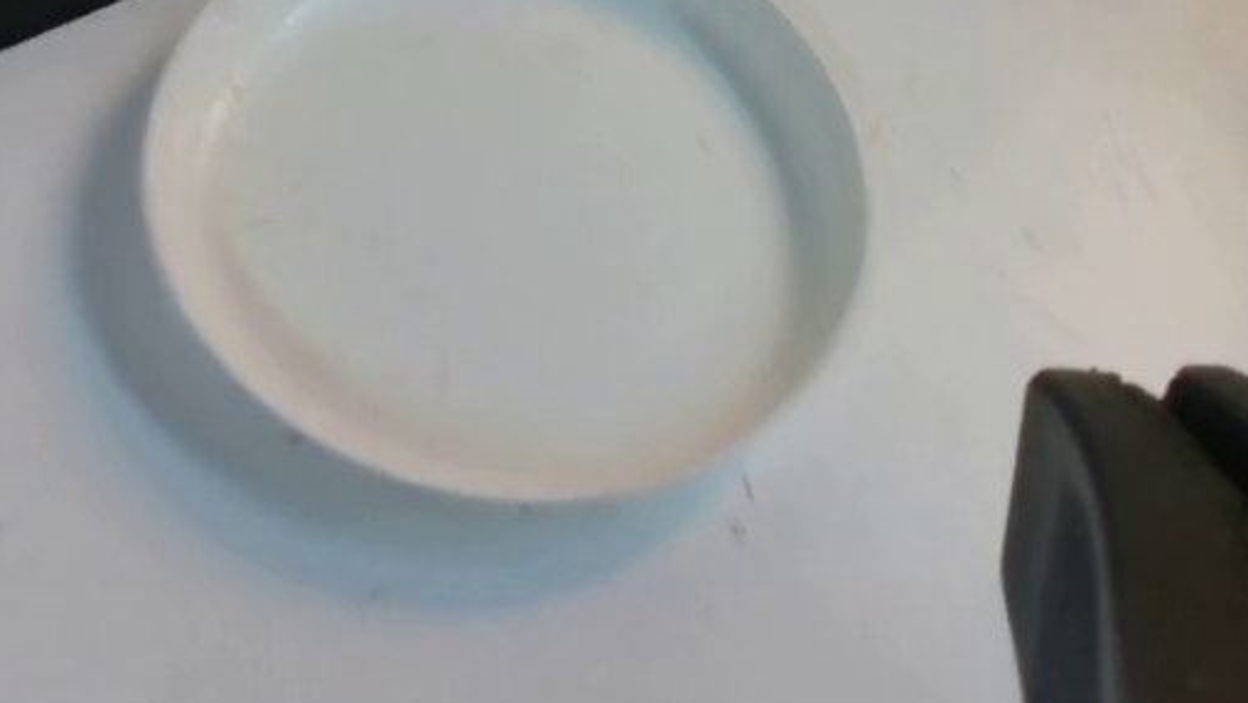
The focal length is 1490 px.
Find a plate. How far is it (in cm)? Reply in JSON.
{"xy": [509, 197], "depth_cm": 39.0}
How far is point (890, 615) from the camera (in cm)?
34.7
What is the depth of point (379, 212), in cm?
38.6
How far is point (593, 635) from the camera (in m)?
0.336
